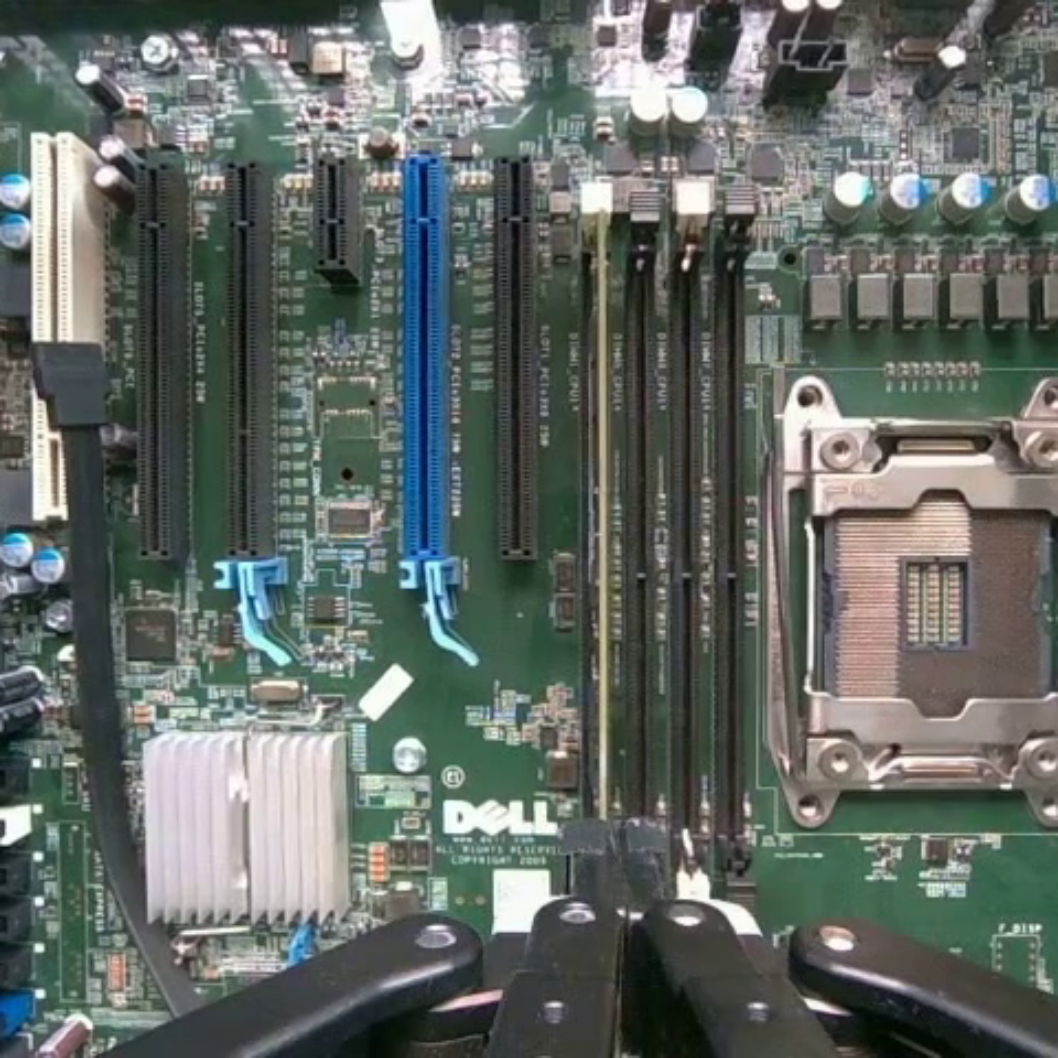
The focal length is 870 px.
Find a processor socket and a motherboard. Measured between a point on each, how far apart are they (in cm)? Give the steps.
Processor socket: at (931, 598), depth: about 19.8 cm
Motherboard: at (362, 439), depth: about 20.3 cm
Gap across the image: about 13.6 cm
Depth gap = 20.3 - 19.8 = 0.5 cm
Total distance = sqrt(gap across the image^2 + depth gap^2) = sqrt(13.6^2 + 0.5^2) = 13.6 cm
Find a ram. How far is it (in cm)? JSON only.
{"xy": [600, 530], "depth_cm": 18.7}
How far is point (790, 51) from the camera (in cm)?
18.9
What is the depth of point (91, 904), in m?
0.206
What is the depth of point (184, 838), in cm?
19.4
